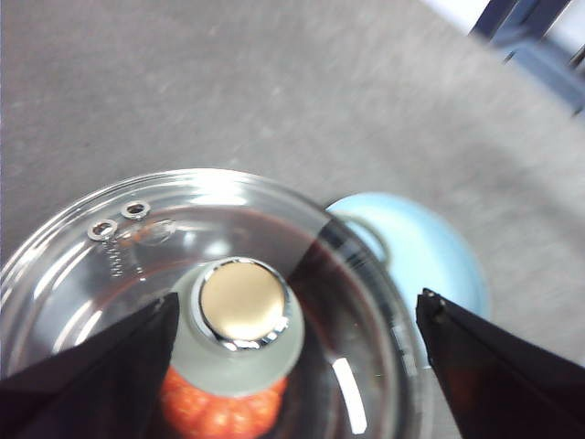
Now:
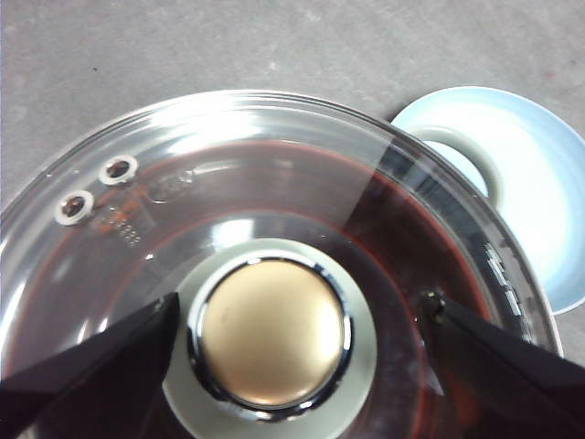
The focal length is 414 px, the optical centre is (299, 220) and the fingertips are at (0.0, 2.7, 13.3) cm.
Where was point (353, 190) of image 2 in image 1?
[297, 253]
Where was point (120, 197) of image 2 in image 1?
[132, 228]
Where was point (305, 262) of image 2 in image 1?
[266, 269]
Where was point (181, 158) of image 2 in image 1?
[177, 210]
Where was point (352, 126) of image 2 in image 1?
[301, 207]
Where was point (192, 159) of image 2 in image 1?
[184, 213]
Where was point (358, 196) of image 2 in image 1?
[300, 258]
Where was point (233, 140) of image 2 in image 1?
[213, 204]
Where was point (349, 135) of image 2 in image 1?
[299, 213]
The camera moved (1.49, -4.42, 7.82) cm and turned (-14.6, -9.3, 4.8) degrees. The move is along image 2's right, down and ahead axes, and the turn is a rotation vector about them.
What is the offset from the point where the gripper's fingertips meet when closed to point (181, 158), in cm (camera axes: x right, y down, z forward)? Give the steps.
Match in image 1: (177, 210)
Lens distortion: small
With the camera's turn undone = (177, 210) rotated by (14.6, 9.3, -4.8) degrees = (240, 111)
Parallax in x = 240 - 181 = 59 px
Pixels from centre = 240 - 299 = -59 px
Depth = (focal length * move right - pixels from centre * move ahead) / parallax = (414 * 1.49 - (-59) * 7.82) / 59 = (616.86 - (-461.38)) / 59 = 1078.24 / 59 = 18.3 cm
Right of the camera = (x - centre x) * depth / focal length = (181 - 299) * 18.3 / 414 = -5.2 cm
Down from the camera = (y - centre y) * depth / focal length = (158 - 220) * 18.3 / 414 = -2.7 cm
Offset = (right, down, depth) - fingertips = (-5.2, -2.7, 18.3) - (0.0, 2.7, 13.3) = (-5.2, -5.4, 5.0) cm
Would closing now pinch that exact spot? no
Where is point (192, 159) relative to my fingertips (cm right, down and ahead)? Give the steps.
Match in image 1: (184, 213)
Lens distortion: small
With the camera's turn undone = (184, 213) rotated by (14.6, 9.3, -4.8) degrees = (247, 114)
Parallax in x = 247 - 192 = 55 px
Pixels from centre = 247 - 299 = -52 px
Depth = (focal length * move right - pixels from centre * move ahead) / parallax = (414 * 1.49 - (-52) * 7.82) / 55 = (616.86 - (-406.64)) / 55 = 1023.5 / 55 = 18.6 cm
Right of the camera = (x - centre x) * depth / focal length = (192 - 299) * 18.6 / 414 = -4.8 cm
Down from the camera = (y - centre y) * depth / focal length = (159 - 220) * 18.6 / 414 = -2.7 cm
Offset = (right, down, depth) - fingertips = (-4.8, -2.7, 18.6) - (0.0, 2.7, 13.3) = (-4.8, -5.4, 5.3) cm
Would closing now pinch that exact spot? no
